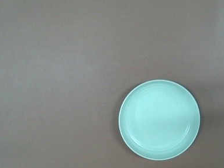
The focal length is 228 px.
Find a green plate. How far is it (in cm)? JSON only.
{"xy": [159, 119], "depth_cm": 57.4}
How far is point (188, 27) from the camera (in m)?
0.555
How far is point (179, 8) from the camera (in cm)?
55.0
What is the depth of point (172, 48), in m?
0.560
